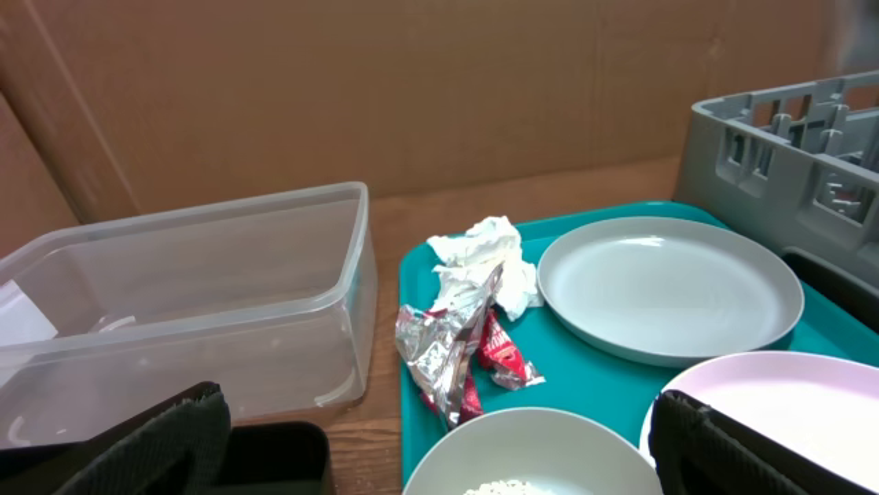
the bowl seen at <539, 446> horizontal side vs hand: Right
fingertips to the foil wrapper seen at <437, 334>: 19.9 centimeters
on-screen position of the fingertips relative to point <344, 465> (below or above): Above
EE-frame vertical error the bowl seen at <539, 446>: Down: 11.8 centimeters
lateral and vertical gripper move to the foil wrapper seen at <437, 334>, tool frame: Left: 0.2 centimeters, then down: 10.7 centimeters
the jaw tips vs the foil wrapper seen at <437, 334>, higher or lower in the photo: Lower
